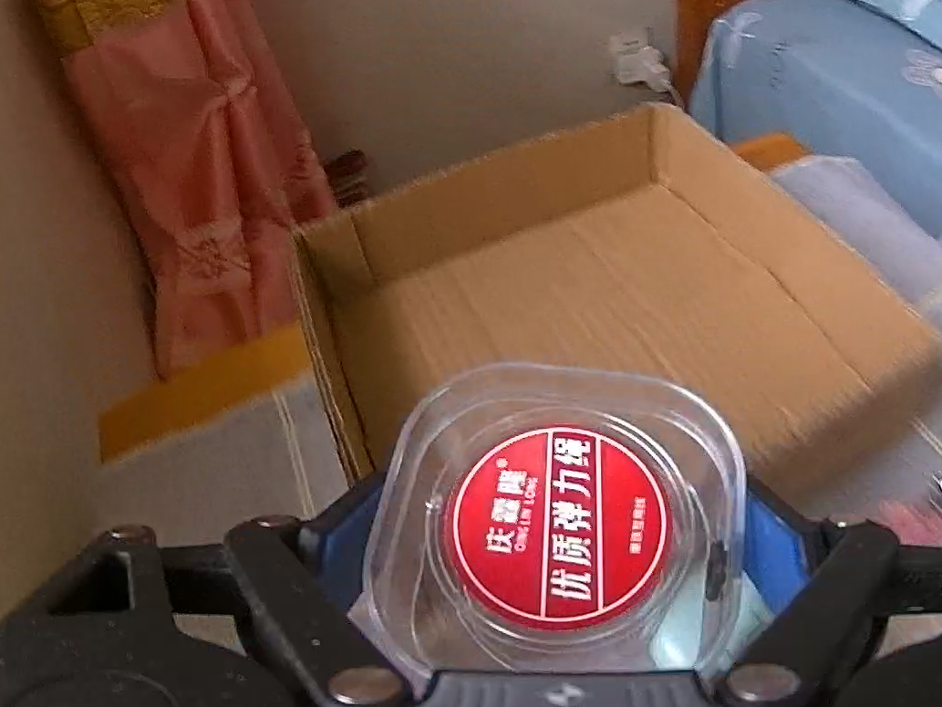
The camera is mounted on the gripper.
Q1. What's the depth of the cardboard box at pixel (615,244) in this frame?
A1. 42.3 centimeters.

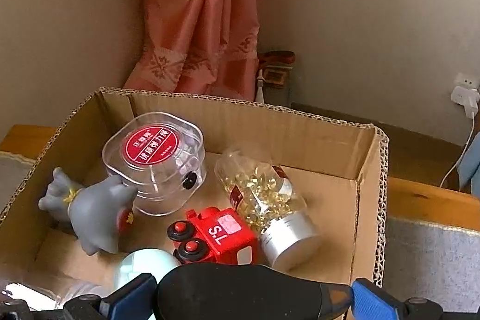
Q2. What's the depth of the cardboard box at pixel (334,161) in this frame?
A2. 28.3 centimeters.

